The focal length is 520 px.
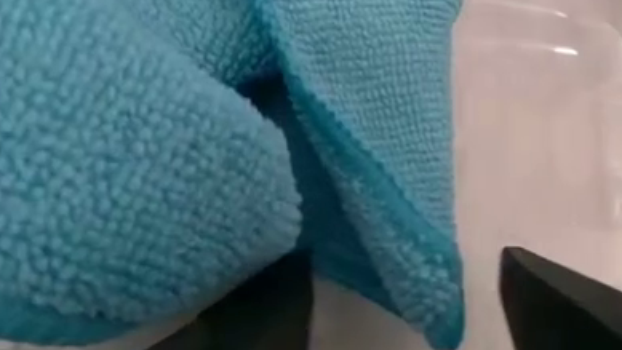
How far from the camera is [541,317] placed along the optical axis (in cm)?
8.3

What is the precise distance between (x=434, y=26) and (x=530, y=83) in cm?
6.8

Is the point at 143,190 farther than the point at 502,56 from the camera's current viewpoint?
No

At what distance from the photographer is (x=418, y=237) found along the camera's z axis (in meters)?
0.086

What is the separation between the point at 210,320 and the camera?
0.074 metres

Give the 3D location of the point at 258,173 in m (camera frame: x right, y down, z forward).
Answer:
(-0.007, 0.000, 0.072)

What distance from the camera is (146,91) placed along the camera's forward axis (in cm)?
6.5

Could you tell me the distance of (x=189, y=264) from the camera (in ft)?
0.232

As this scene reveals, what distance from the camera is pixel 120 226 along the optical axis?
6.4 centimetres

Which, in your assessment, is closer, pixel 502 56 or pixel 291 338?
pixel 291 338

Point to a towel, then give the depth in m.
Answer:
[160, 198], 0.066 m

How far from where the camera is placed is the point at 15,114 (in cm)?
6.0

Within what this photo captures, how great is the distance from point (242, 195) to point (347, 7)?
0.039m

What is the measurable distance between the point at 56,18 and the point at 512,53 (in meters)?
0.126

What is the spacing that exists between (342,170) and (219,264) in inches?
1.02

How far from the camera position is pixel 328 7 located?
0.285 ft

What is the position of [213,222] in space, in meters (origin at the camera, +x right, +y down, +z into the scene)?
(-0.013, 0.006, 0.071)

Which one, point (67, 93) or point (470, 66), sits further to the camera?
point (470, 66)
